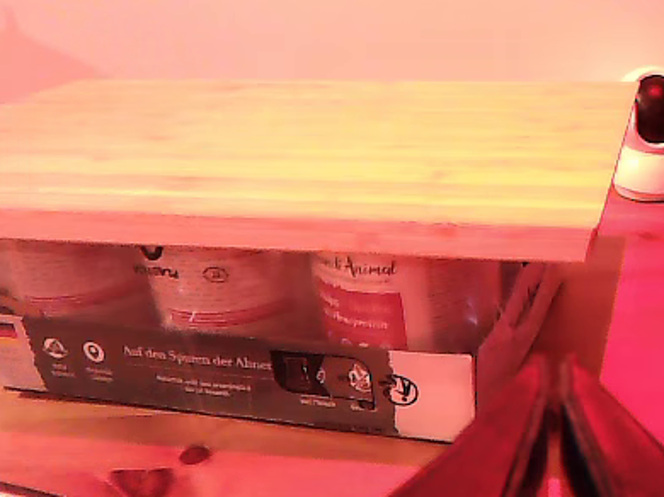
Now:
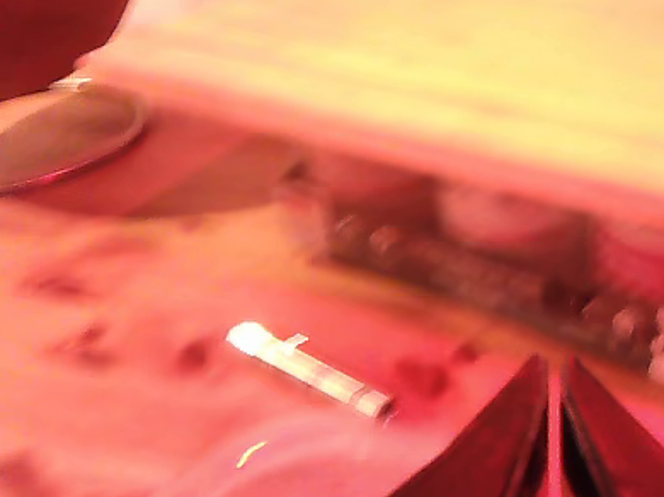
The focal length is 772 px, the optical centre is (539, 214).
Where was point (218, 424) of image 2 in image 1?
out of view
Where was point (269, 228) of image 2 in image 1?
out of view
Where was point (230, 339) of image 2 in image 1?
out of view
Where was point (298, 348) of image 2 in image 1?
out of view
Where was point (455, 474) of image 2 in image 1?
on the gripper
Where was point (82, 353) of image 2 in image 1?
out of view
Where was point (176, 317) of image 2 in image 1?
out of view
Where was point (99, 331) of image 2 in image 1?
out of view
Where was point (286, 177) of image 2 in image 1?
out of view
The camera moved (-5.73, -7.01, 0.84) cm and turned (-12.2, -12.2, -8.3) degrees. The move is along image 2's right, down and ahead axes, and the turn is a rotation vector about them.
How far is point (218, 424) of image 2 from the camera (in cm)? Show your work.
Match in image 1: out of view, so can't triangulate
Depth ~ 41.2 cm
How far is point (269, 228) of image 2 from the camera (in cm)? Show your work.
Match in image 1: out of view, so can't triangulate
Depth ~ 56.0 cm
